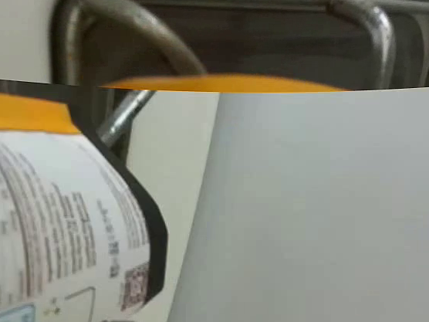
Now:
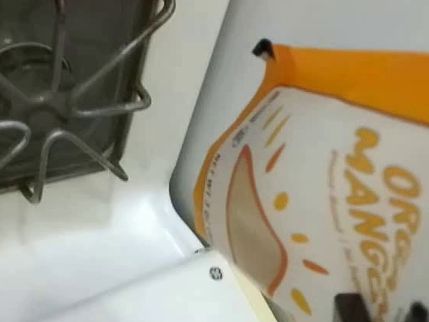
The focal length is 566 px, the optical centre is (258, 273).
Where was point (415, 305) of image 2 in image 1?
moved
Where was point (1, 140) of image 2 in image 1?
out of view
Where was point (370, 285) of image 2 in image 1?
moved
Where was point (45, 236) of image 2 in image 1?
out of view
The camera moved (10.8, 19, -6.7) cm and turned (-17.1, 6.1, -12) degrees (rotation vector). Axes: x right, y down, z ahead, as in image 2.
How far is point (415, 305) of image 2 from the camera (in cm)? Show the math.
Match in image 1: it moved, so can't triangulate
Depth by eye ~ 12.6 cm
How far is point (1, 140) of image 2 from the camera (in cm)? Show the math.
Match in image 1: out of view, so can't triangulate
Depth by eye ~ 47.4 cm
